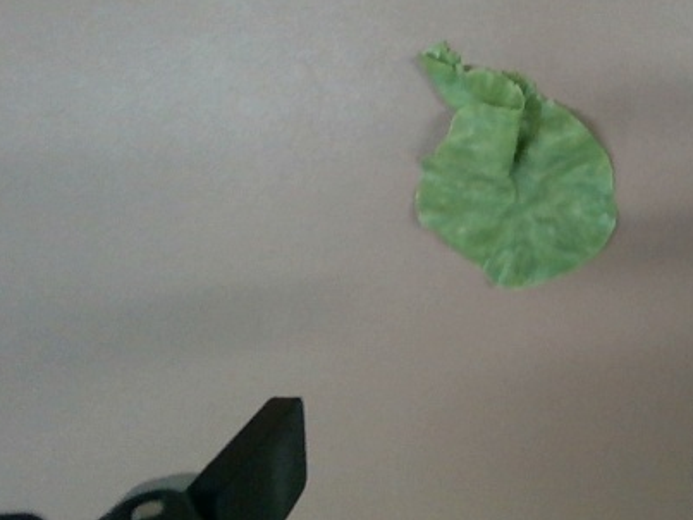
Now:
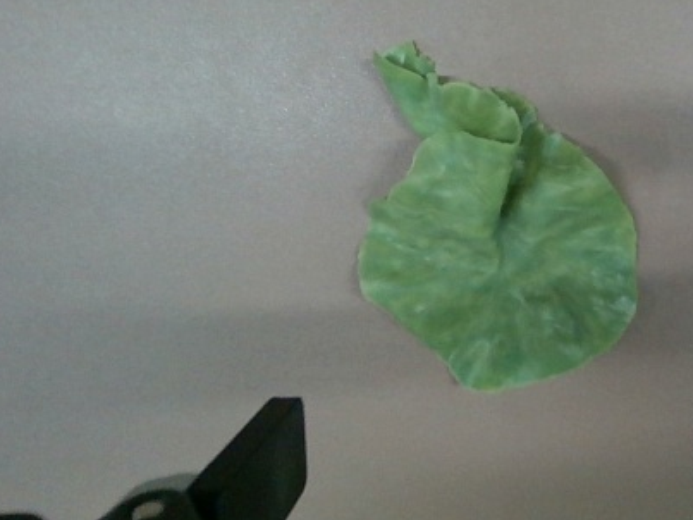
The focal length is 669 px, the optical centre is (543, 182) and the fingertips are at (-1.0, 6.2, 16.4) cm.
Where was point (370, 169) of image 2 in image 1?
[420, 135]
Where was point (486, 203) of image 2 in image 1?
[503, 152]
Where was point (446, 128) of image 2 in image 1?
[472, 101]
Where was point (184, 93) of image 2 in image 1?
[286, 90]
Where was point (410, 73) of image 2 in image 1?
[443, 64]
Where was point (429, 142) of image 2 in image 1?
[460, 112]
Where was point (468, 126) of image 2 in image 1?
[487, 99]
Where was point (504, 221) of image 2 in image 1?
[517, 165]
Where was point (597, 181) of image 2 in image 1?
[580, 132]
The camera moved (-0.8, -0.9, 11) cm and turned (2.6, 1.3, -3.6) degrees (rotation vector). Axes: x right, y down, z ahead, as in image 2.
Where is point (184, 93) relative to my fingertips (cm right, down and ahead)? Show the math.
Match in image 1: (286, 90)
Lens distortion: small
With the camera's turn undone = (286, 90) rotated by (-2.6, -1.3, 3.6) degrees = (275, 104)
Disparity in x = 275 − 184 = 91 px
Pixels from centre = 275 − 543 = -268 px
Depth = (focal length × move right − pixels from centre × move ahead) / disparity = (669 × (-0.8) − (-268) × 11) / 91 = (-535.2 − (-2948)) / 91 = 2412.8 / 91 = 26.5 cm
Right of the camera = (x − centre x) × depth / focal length = (184 − 543) × 26.5 / 669 = -14.2 cm
Down from the camera = (y − centre y) × depth / focal length = (93 − 182) × 26.5 / 669 = -3.5 cm
From the fingertips = (right, down, depth) − fingertips = (-14.2, -3.5, 26.5) − (-1.0, 6.2, 16.4) = (-13.2, -9.7, 10.1) cm
Is that point where the fingertips would close? no
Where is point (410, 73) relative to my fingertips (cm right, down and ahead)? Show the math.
Match in image 1: (443, 64)
Lens distortion: small
With the camera's turn undone = (443, 64) rotated by (-2.6, -1.3, 3.6) degrees = (435, 88)
Disparity in x = 435 − 410 = 25 px
Pixels from centre = 435 − 543 = -108 px
Depth = (focal length × move right − pixels from centre × move ahead) / disparity = (669 × (-0.8) − (-108) × 11) / 25 = (-535.2 − (-1188)) / 25 = 652.8 / 25 = 26.1 cm
Right of the camera = (x − centre x) × depth / focal length = (410 − 543) × 26.1 / 669 = -5.2 cm
Down from the camera = (y − centre y) × depth / focal length = (73 − 182) × 26.1 / 669 = -4.3 cm
From the fingertips = (right, down, depth) − fingertips = (-5.2, -4.3, 26.1) − (-1.0, 6.2, 16.4) = (-4.2, -10.5, 9.7) cm
Is that point where the fingertips would close? no
